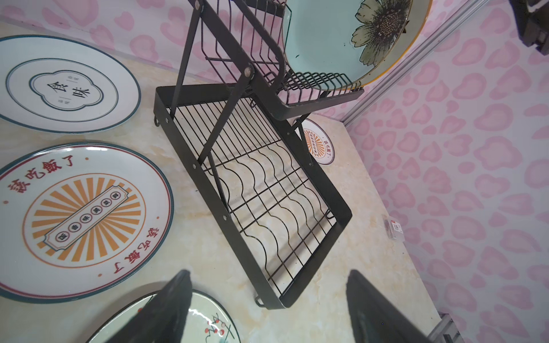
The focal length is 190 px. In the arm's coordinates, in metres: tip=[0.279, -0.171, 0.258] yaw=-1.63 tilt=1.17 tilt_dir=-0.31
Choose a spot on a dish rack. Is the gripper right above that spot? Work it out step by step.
Dish rack: pixel (279, 209)
Where the gripper would land: (174, 310)
Offset right in the image ≈ 0.167 m
Offset up in the image ≈ 0.174 m
Image right, in the arm's axes = (cos(yaw), sin(yaw)) = (cos(-1.63), sin(-1.63)) = (-0.059, -0.998)
Image up, in the arm's axes = (-sin(yaw), cos(yaw)) = (0.998, -0.059)
Move = offset right * image right + offset up * image up = 0.167 * (-0.059, -0.998) + 0.174 * (0.998, -0.059) = (0.164, -0.177) m
Target = tip + move = (0.279, -0.171) + (0.164, -0.177) = (0.443, -0.348) m
Distance to move = sqrt(0.164^2 + (-0.177)^2) = 0.241 m
Lined up (within 0.02 m)? 0.241 >= 0.02, so no
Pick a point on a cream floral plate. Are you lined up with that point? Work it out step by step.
Cream floral plate: pixel (86, 199)
Where the gripper would land: (174, 310)
Offset right in the image ≈ -0.149 m
Offset up in the image ≈ 0.120 m
Image right, in the arm's axes = (cos(yaw), sin(yaw)) = (cos(-1.63), sin(-1.63)) = (-0.059, -0.998)
Image up, in the arm's axes = (-sin(yaw), cos(yaw)) = (0.998, -0.059)
Move = offset right * image right + offset up * image up = -0.149 * (-0.059, -0.998) + 0.120 * (0.998, -0.059) = (0.129, 0.142) m
Target = tip + move = (0.279, -0.171) + (0.129, 0.142) = (0.408, -0.029) m
Distance to move = sqrt(0.129^2 + 0.142^2) = 0.192 m
Lined up (within 0.02 m)? 0.192 >= 0.02, so no
